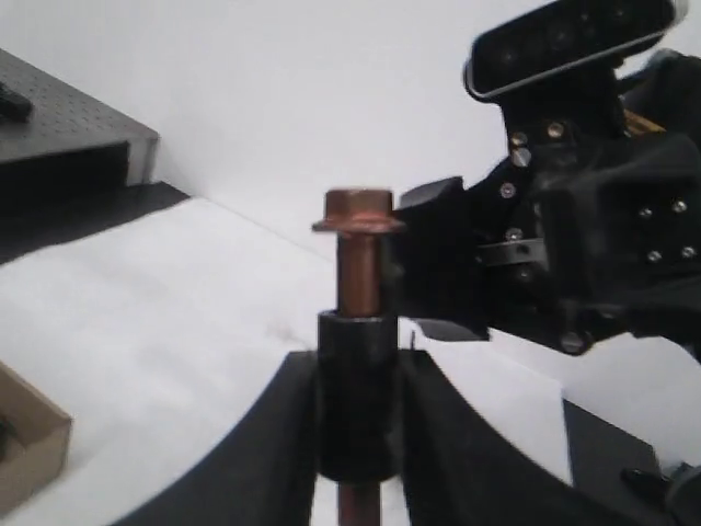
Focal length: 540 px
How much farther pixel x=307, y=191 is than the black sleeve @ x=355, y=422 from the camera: 64.4 centimetres.
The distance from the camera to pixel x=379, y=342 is 10.6 centimetres.
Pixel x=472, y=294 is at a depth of 20.9 centimetres.
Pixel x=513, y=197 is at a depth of 21.1 centimetres.
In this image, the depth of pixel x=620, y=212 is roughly 15.5 centimetres.
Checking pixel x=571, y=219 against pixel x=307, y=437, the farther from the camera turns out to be pixel x=571, y=219.
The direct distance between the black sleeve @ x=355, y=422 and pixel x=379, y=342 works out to 1.6 centimetres.
